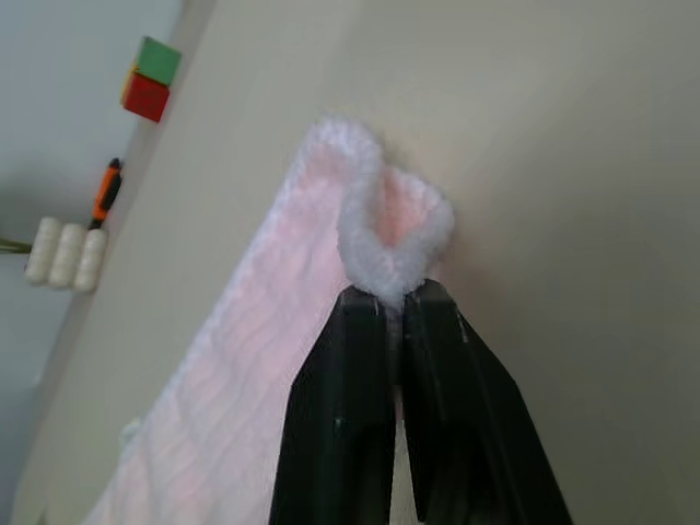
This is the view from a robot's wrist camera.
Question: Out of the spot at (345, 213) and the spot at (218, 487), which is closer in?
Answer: The spot at (345, 213)

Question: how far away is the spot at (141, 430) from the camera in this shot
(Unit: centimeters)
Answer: ~23.1 cm

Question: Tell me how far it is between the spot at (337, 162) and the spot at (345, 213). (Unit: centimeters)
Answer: ~4.0 cm

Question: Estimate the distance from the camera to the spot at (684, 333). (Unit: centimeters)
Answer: ~7.4 cm

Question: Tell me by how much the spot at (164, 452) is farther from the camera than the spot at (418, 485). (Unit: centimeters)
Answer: ~13.5 cm

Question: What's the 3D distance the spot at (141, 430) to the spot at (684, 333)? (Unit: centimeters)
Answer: ~24.2 cm

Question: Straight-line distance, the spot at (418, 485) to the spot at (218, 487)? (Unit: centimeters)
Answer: ~12.0 cm

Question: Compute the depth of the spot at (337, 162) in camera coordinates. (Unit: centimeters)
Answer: ~14.0 cm

